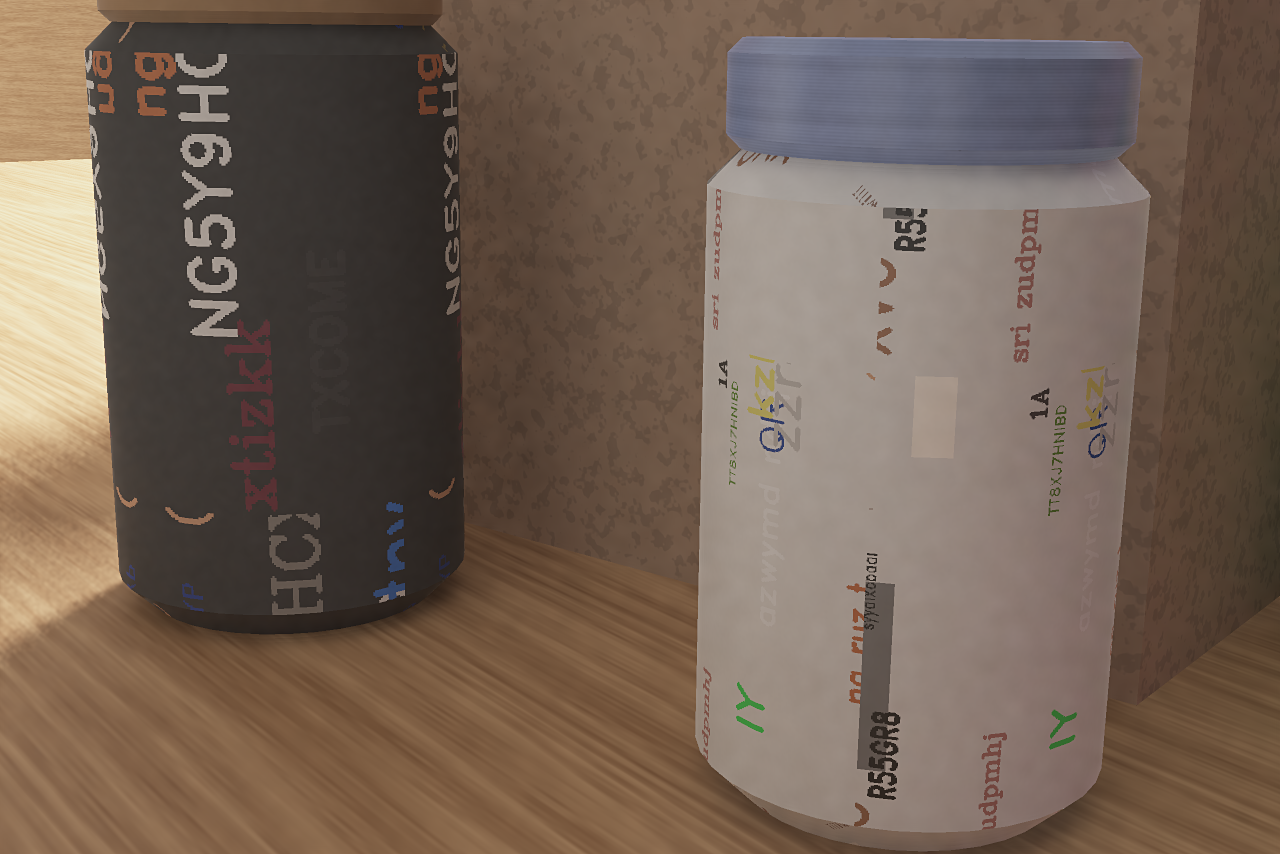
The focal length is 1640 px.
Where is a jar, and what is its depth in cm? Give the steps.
Position in the image: (916, 430)
Endpoints: (702, 439), (1128, 448)
Size in the image = sqrt((1128 - 702)^2 + (448 - 439)^2) = 426 px
Real size: about 5.8 cm
Distance = focal length * real size / size in the image = 1640 * 5.8 / 426 = 22.3 cm
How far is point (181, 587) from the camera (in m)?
0.300
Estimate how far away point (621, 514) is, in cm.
34.4
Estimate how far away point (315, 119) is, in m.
0.279
